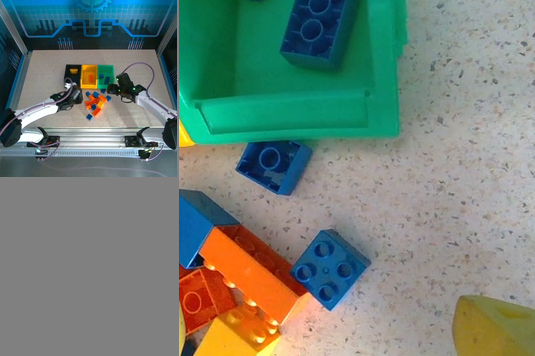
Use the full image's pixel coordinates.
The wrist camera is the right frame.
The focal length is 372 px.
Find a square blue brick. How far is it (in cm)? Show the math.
Pixel: (329, 270)
Endpoints: (309, 290), (348, 243)
Span in the image = √((348 - 309)² + (290 - 243)²) = 61 px
Actual span ≈ 3.4 cm
Distance = focal length × actual span / span in the image = 372 × 3.4 / 61 = 20.7 cm
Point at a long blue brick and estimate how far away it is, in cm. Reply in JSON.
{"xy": [320, 9], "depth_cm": 21.6}
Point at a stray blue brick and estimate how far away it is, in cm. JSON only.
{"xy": [274, 165], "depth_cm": 21.9}
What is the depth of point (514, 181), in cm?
19.3
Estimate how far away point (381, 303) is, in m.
0.21
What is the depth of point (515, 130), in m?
0.20
